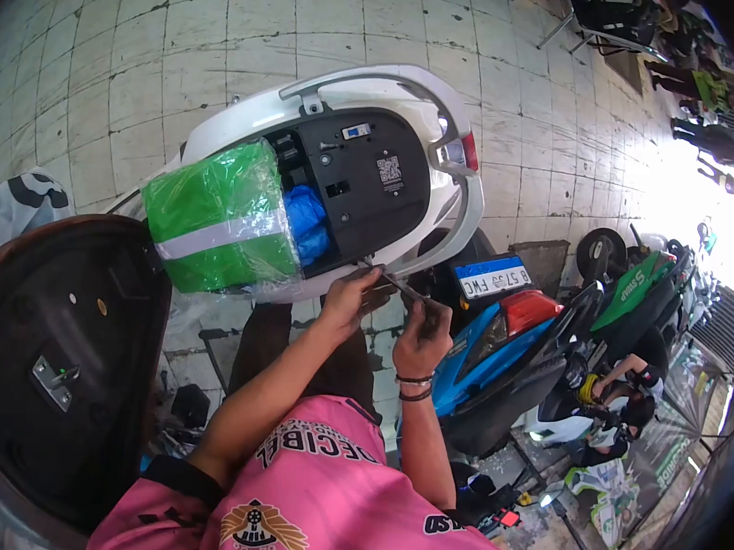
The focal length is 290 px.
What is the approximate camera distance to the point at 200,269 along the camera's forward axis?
46.7cm

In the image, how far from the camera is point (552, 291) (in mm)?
1908

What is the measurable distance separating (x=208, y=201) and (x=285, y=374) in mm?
303

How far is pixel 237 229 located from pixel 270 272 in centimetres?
9.5

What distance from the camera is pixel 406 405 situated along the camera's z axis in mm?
428

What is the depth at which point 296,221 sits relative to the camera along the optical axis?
0.482m

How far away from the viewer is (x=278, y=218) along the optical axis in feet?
1.498

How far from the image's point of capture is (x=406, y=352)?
0.417m

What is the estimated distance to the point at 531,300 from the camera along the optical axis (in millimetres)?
683

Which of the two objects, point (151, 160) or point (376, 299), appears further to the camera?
point (151, 160)

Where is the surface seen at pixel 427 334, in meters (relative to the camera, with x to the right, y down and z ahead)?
(0.093, 0.091, 0.433)

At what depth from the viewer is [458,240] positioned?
505 mm

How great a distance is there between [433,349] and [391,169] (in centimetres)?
30.1

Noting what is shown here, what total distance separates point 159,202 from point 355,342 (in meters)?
0.563

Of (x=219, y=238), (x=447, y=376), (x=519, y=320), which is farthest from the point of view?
(x=447, y=376)

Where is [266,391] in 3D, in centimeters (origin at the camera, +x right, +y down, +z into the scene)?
(-13.3, 15.8, 35.1)

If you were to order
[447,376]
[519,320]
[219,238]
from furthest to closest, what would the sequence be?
[447,376] > [519,320] > [219,238]

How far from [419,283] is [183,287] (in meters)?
0.853

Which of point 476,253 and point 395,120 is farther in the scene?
point 476,253

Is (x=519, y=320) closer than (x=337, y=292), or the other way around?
(x=337, y=292)

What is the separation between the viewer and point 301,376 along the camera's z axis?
1.272 ft

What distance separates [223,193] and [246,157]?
0.070 meters

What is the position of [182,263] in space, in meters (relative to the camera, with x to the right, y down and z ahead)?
(-0.342, -0.021, 0.459)
